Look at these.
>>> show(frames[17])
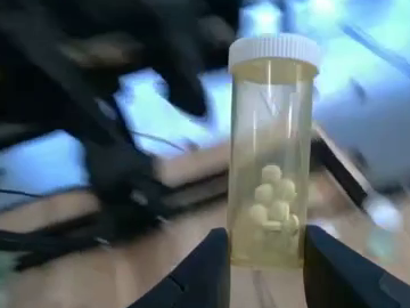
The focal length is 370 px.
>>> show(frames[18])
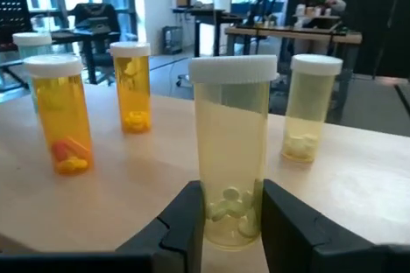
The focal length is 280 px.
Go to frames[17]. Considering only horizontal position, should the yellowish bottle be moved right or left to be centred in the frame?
left
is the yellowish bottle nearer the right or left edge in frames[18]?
left
